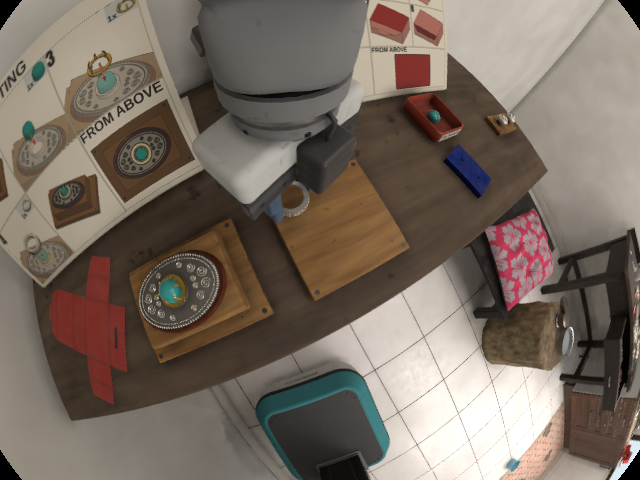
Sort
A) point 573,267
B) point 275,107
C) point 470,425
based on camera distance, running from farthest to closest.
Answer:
1. point 573,267
2. point 470,425
3. point 275,107

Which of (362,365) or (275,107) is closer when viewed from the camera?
(275,107)

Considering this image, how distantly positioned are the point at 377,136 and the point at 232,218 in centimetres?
24.0

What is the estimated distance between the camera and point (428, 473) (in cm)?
77.0

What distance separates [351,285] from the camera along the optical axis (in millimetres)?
258

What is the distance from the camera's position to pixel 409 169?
30.9cm

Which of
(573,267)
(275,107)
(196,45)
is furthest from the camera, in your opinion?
(573,267)

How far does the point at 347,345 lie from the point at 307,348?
0.184 meters

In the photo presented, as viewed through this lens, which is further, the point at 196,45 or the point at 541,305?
the point at 541,305

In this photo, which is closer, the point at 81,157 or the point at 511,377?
the point at 81,157

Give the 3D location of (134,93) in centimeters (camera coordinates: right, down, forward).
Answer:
(-21.5, -17.0, 16.6)

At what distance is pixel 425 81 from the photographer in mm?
349

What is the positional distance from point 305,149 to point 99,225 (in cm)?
33.5

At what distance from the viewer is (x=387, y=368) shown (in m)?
0.961

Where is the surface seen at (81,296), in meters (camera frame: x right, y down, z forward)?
(-0.368, 0.087, 0.211)

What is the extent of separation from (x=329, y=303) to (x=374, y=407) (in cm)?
77.8

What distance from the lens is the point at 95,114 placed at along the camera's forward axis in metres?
0.149

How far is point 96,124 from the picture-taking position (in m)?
0.157

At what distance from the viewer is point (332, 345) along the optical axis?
3.199 ft

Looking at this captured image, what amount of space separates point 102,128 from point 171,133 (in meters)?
0.097

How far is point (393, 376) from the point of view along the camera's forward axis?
0.951 meters

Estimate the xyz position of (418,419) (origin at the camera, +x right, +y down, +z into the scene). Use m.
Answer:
(0.524, 0.956, 0.887)

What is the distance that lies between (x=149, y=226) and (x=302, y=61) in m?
0.299
